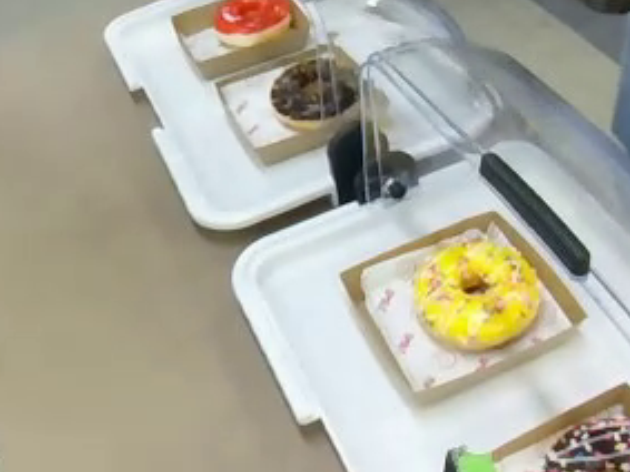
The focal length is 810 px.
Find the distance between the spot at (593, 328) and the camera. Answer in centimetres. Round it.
59
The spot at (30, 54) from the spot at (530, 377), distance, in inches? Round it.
31
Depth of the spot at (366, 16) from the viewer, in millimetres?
638
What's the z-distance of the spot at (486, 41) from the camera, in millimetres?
2417
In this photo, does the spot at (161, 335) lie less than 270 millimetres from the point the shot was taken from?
no
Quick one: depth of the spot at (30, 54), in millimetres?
1029
